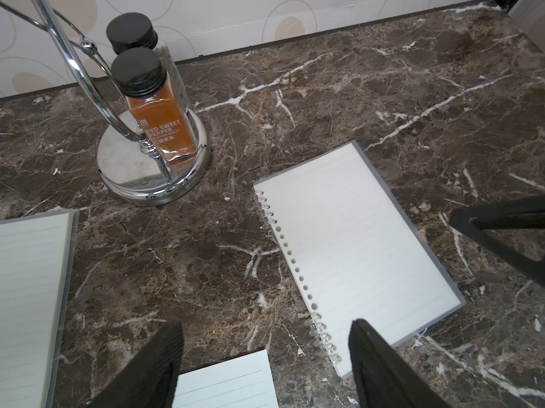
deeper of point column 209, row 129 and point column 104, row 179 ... point column 209, row 129
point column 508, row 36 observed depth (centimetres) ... 39.5
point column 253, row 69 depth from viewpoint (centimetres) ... 36.8
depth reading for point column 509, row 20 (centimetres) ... 41.0
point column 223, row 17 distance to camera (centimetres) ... 37.1
